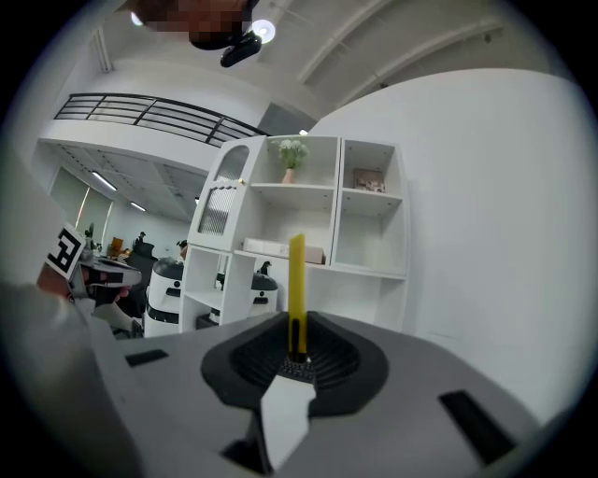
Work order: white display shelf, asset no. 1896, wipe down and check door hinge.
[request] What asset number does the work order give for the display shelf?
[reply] Asset no. 1896.
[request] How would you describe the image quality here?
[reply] Brightly lit, slightly soft, with fisheye distortion and dark corners.
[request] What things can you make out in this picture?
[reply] There is a white shelving unit with a vase of flowers, a balcony railing, some white and black machines, a black-and-white square marker, and a gripper with a yellow strip in front.
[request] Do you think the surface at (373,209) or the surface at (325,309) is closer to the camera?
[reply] The surface at (373,209) sits closer.
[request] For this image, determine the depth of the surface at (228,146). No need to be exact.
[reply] Roughly 70 cm.
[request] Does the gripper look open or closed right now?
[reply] It's hard to tell from this view whether the gripper is open or closed.
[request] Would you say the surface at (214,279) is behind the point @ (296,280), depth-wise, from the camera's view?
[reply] yes
